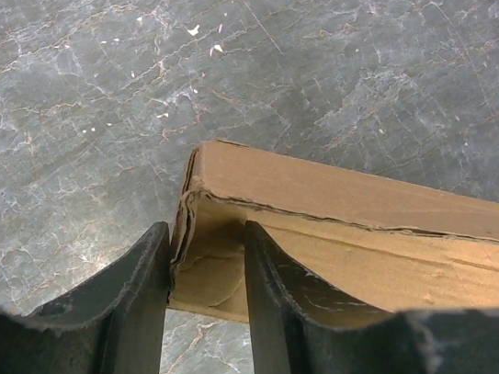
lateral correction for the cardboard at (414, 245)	right
